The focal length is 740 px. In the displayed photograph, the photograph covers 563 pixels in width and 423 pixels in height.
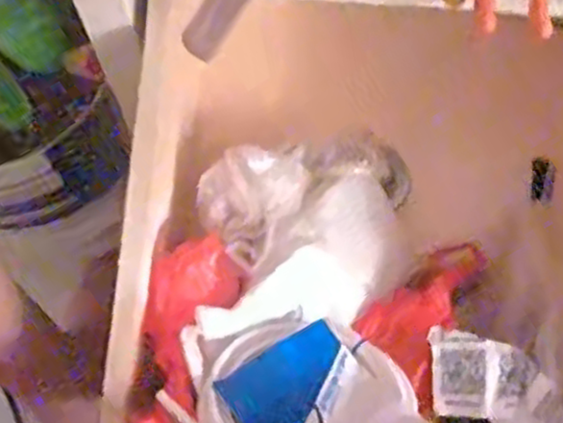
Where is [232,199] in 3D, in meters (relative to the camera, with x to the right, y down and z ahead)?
(-0.037, -0.009, 0.580)

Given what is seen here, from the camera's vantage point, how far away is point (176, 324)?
1.803 ft

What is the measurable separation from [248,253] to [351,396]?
0.137 metres

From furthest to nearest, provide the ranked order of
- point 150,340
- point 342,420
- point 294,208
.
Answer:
1. point 294,208
2. point 150,340
3. point 342,420

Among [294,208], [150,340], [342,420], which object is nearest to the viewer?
[342,420]

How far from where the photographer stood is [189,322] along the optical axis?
0.547m

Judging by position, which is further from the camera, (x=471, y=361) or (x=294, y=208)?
(x=294, y=208)

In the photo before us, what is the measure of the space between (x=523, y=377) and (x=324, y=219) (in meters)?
0.197

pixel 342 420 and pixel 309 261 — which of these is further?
pixel 309 261

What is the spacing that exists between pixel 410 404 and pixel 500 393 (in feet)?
0.239

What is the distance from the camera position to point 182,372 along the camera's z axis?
0.527 m

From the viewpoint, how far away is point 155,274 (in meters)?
0.570

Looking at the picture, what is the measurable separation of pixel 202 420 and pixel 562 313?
0.272 meters

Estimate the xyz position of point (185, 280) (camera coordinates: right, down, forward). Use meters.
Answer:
(-0.072, 0.052, 0.565)

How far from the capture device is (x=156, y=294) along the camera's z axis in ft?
1.858

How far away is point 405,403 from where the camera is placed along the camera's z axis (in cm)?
50.3

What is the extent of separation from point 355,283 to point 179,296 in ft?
0.469

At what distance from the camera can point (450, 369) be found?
1.779ft

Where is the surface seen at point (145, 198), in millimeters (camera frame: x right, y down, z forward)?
(-103, -10, 571)

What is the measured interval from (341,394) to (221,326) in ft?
0.330

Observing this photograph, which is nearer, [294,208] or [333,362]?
[333,362]

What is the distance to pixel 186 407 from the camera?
516 millimetres

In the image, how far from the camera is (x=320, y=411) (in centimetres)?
50.1
